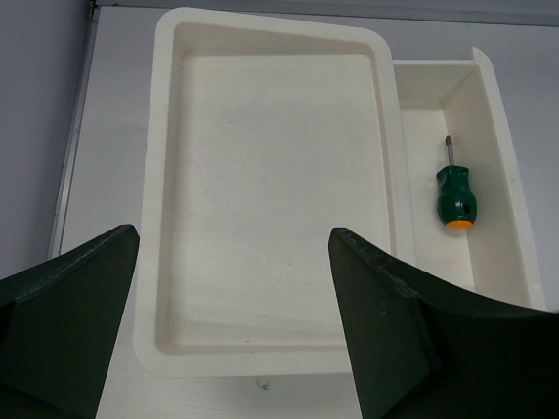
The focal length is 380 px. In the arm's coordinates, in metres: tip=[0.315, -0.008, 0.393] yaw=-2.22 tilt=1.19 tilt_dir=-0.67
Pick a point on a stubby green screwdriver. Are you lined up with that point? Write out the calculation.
Stubby green screwdriver: pixel (455, 201)
Where the gripper would land if lowered vertically: (233, 270)
Gap right in the picture ≈ 0.203 m
Gap up in the picture ≈ 0.066 m
Picture right, in the arm's axes = (cos(yaw), sin(yaw)) = (cos(-2.22), sin(-2.22)) = (-0.605, -0.797)
Picture up, in the arm's axes = (-sin(yaw), cos(yaw)) = (0.797, -0.605)
Move = gap right × picture right + gap up × picture up = 0.203 × (-0.605, -0.797) + 0.066 × (0.797, -0.605) = (-0.070, -0.202) m
New position = tip + move = (0.315, -0.008) + (-0.070, -0.202) = (0.245, -0.210) m
Distance to move = √((-0.070)² + (-0.202)²) = 0.214 m
Lined up (within 0.02 m)? 0.214 ≥ 0.02, so no
